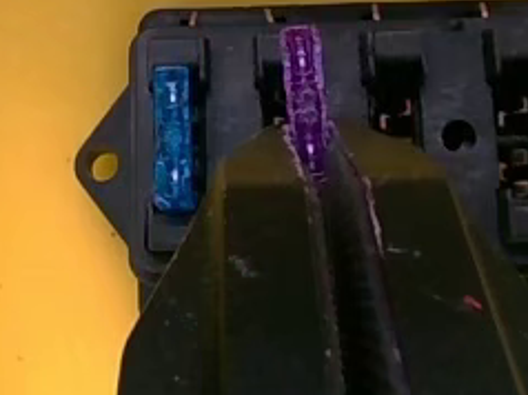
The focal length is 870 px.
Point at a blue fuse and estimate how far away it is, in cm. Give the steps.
Pixel: (176, 191)
Edge pixels: (173, 67), (176, 213)
Size in the image = sqrt((176 - 173)^2 + (213 - 67)^2) = 146 px
Real size: about 2.0 cm
Depth = focal length * real size / size in the image = 870 * 2.0 / 146 = 11.9 cm
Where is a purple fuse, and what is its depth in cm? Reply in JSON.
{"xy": [305, 83], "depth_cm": 10.7}
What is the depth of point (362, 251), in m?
0.07
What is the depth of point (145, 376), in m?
0.06
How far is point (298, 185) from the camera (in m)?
0.08
